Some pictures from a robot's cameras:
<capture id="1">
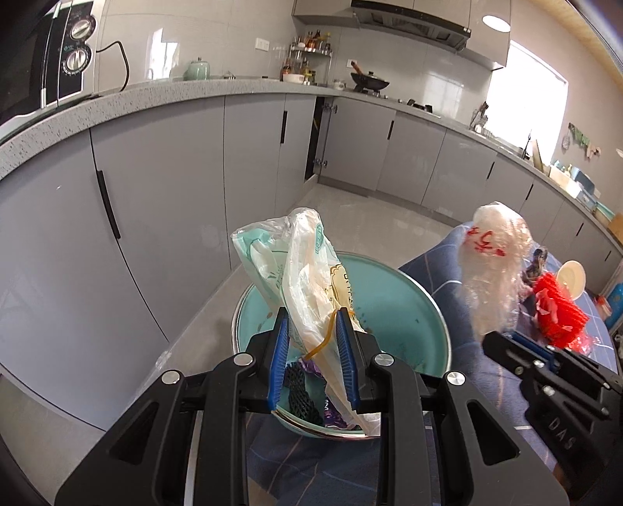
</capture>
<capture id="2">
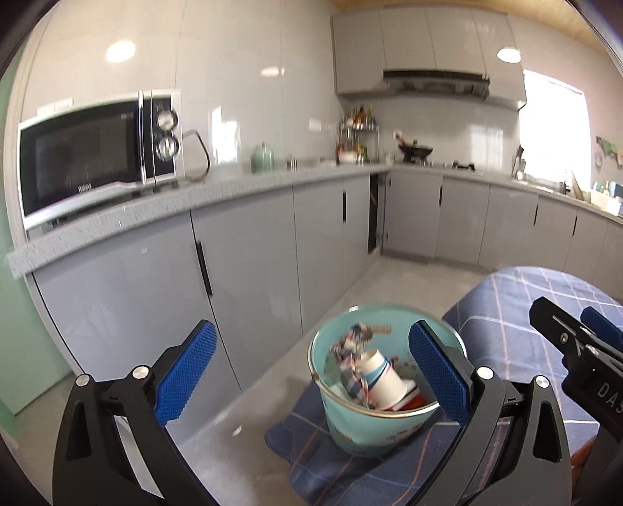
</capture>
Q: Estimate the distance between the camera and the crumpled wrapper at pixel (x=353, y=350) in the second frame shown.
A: Approx. 343mm.
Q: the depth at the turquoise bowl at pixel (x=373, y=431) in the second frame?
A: Approx. 236mm.
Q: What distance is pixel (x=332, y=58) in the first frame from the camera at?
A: Approx. 1638mm.
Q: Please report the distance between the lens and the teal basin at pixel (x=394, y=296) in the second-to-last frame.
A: Approx. 297mm.
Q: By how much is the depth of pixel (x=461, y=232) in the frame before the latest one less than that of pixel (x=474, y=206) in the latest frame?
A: 1087mm.
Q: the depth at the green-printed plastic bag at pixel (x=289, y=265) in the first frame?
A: Approx. 120mm.
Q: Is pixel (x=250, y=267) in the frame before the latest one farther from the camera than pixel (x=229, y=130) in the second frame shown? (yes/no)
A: No.
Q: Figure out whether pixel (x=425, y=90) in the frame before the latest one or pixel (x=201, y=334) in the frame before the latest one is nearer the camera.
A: Pixel (x=201, y=334) in the frame before the latest one.
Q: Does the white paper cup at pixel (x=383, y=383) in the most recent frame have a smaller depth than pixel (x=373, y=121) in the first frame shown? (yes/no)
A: Yes.
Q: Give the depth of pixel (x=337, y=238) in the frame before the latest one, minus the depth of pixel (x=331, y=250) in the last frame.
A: 233mm.
